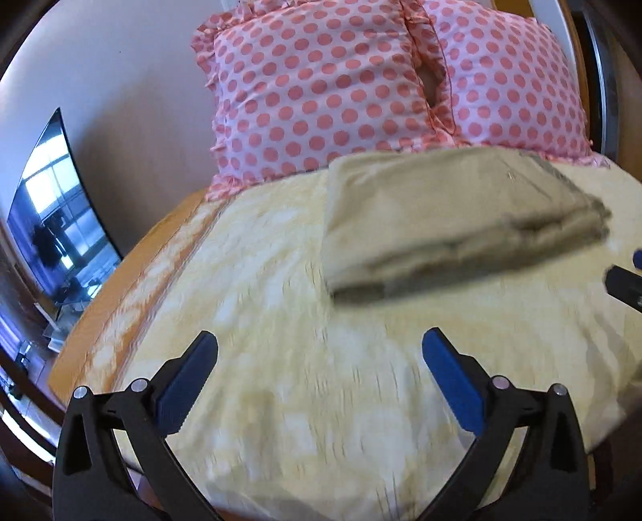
### Depth of point x=343, y=405 from the viewer in centimetres? Tell me briefly.
Along the camera's viewing axis, point x=343, y=405 is 11.2 cm out.

### Depth estimate for point x=147, y=119, please. Answer in centimetres. Tell me briefly.
Point x=147, y=119 lies at roughly 49.3 cm from the camera.

### Tell me which of point x=118, y=285 and point x=527, y=245 is more distant from the lens. Tell me briefly.
In this photo, of point x=118, y=285 and point x=527, y=245, the more distant one is point x=118, y=285.

### Straight-line distance, point x=299, y=142 to point x=163, y=307 in centimetres? Tell me briefly.
Point x=163, y=307 lies at a distance from point x=299, y=142 of about 34.7 cm.

### Let me know how far beyond point x=163, y=307 point x=299, y=142 sits along the viewing direction. Answer in centimetres. Tell me briefly.
From the camera, point x=299, y=142 is more distant than point x=163, y=307 by 19.1 cm.

